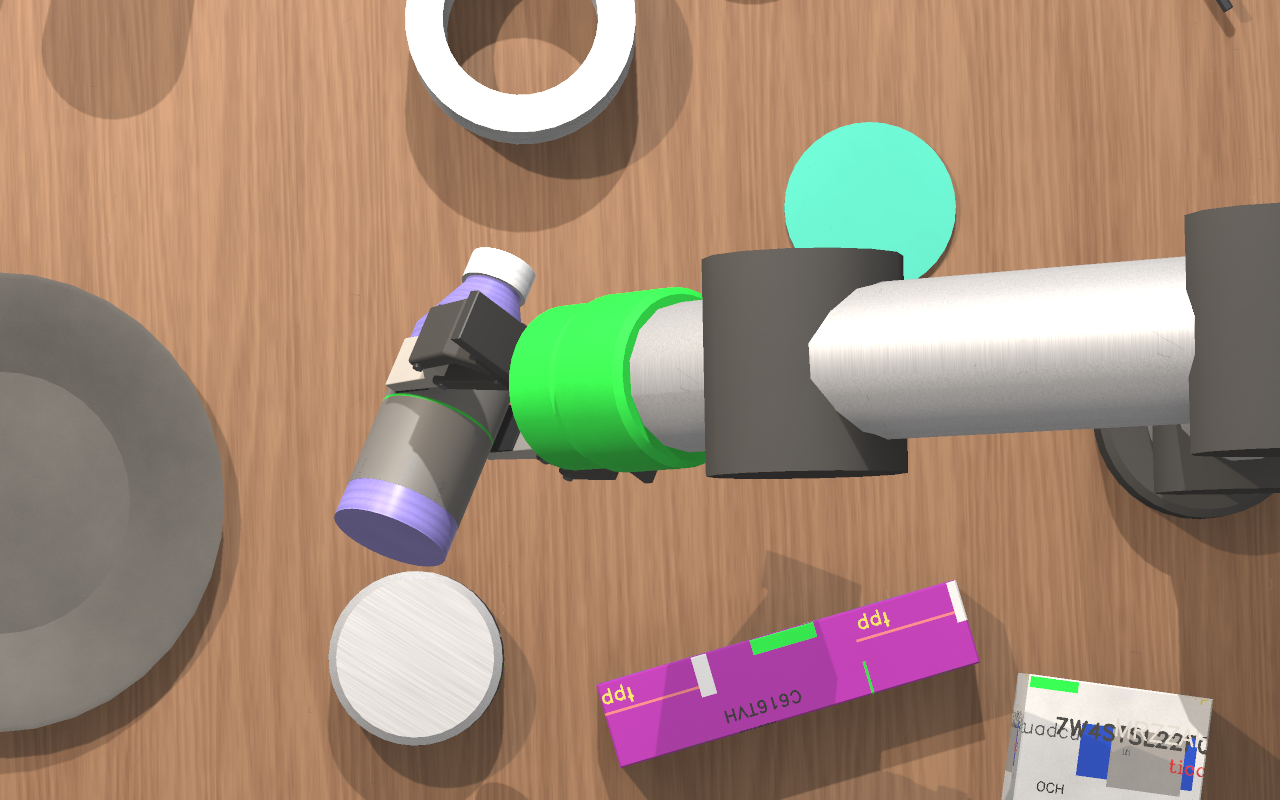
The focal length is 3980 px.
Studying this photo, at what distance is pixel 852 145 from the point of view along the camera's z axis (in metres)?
1.986

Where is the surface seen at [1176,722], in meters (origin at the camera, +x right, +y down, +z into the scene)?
(0.258, 0.155, 1.916)

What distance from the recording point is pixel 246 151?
198.9 cm

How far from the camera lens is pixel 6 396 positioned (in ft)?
6.487

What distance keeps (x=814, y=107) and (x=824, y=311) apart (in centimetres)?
47.2

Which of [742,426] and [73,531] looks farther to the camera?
[73,531]

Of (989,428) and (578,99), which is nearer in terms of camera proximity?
(989,428)

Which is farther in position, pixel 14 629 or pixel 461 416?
pixel 14 629

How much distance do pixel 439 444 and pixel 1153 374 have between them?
38.1cm

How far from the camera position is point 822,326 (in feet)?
5.024

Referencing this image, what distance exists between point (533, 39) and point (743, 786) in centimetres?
38.7

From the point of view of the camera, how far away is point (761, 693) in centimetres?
193.9

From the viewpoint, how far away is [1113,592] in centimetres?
197.7

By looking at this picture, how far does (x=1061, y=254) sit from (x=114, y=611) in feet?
1.649

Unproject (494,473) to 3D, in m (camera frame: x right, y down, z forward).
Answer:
(-0.072, 0.037, 1.980)

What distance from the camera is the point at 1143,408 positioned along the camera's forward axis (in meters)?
1.451

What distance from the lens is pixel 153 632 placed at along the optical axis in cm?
195.8

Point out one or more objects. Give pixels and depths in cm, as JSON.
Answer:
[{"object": "can", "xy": [416, 658], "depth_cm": 193.9}, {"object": "bottle", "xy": [431, 442], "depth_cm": 170.2}]
